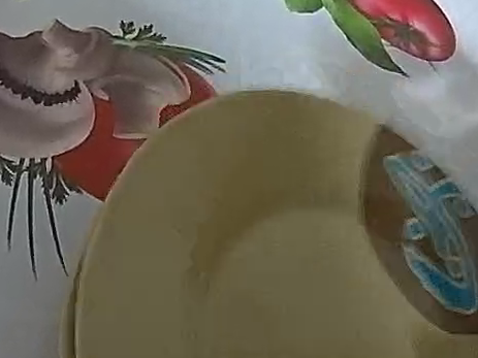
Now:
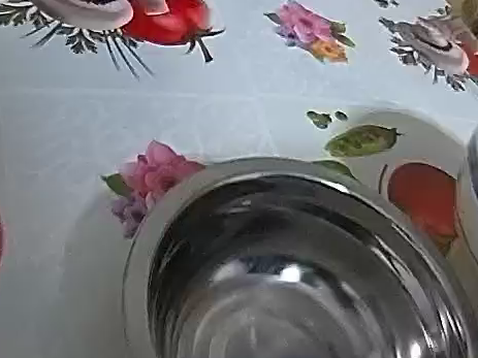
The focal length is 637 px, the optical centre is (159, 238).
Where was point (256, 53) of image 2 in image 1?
out of view
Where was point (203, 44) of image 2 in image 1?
out of view
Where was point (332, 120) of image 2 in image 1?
out of view
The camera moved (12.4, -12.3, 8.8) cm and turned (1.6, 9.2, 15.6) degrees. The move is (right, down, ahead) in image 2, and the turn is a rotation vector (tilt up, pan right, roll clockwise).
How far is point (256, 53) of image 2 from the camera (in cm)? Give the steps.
In image 1: out of view, so can't triangulate
Estimated depth: about 32.0 cm
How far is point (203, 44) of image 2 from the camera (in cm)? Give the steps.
In image 1: out of view, so can't triangulate
Estimated depth: about 31.1 cm
